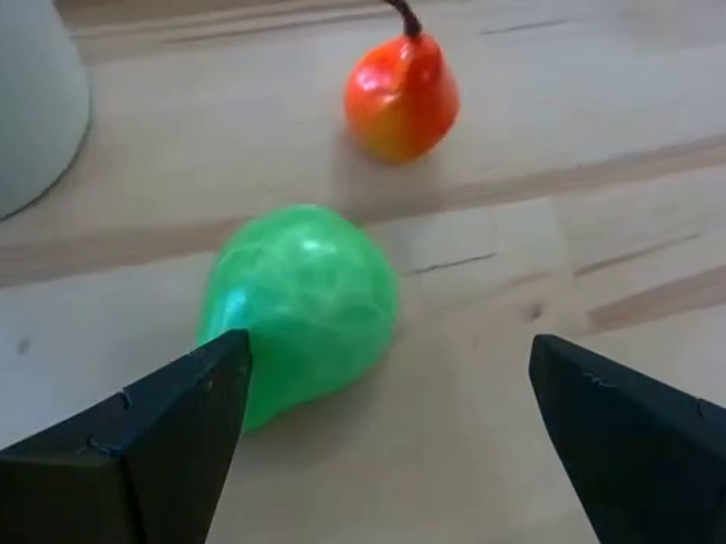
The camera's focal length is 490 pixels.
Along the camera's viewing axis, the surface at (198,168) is 13.5 cm out.
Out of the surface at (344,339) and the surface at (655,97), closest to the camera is the surface at (344,339).
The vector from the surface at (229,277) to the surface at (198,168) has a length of 3.9 cm.
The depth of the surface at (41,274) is 12.1 cm.
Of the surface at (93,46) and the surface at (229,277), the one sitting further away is the surface at (93,46).
